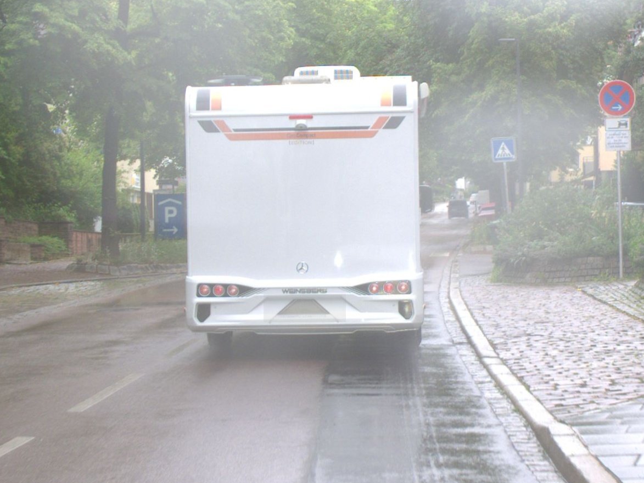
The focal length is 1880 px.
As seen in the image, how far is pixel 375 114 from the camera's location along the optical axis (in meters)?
17.2

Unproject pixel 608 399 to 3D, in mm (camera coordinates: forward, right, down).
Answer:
(13217, 2008, 1099)

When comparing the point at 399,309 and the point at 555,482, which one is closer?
the point at 555,482

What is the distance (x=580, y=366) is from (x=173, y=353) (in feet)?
13.5

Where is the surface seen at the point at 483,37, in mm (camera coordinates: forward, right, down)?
(60460, 5180, -6515)

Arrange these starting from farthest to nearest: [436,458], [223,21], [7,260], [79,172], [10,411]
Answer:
[79,172]
[223,21]
[7,260]
[436,458]
[10,411]

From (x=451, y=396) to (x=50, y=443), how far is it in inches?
257

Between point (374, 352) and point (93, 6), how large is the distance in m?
22.5

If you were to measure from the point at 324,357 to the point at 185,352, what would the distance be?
147cm

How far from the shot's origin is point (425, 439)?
17.3 metres

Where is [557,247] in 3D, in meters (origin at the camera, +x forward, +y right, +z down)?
(31.68, 3.96, 0.09)

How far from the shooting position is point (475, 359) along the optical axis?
17124mm

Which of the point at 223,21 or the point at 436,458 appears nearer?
the point at 436,458

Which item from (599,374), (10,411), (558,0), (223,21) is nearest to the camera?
(10,411)

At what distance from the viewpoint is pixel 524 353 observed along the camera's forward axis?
17.5 metres

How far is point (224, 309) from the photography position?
17271 mm

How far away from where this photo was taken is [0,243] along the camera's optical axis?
46.6m

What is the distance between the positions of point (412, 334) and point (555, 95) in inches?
1650

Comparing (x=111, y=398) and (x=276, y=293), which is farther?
(x=276, y=293)

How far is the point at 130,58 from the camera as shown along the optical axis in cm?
4098

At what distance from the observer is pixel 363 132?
56.6ft

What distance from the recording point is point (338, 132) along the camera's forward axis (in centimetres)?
1726

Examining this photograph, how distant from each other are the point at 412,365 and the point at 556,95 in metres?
42.5
